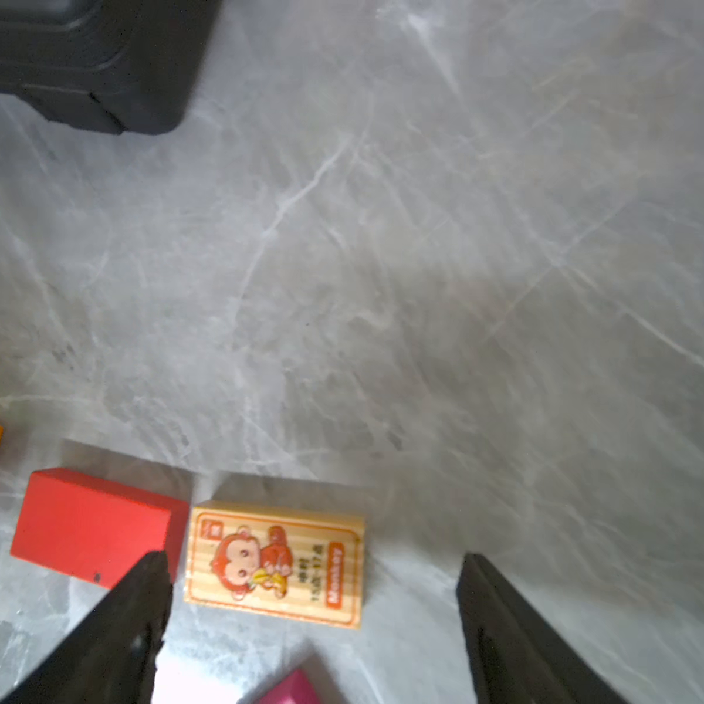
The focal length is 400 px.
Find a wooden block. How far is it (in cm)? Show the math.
Pixel: (269, 561)
Edge pixels: (187, 553), (363, 573)
Span in pixels = √((363 - 187)² + (573 - 553)²) = 177 px
True span ≈ 6.0 cm
Depth = focal length × true span / span in pixels = 400 × 6.0 / 177 = 13.6 cm
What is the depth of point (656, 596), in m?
0.124
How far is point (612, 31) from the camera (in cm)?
15.8
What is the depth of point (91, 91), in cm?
15.4
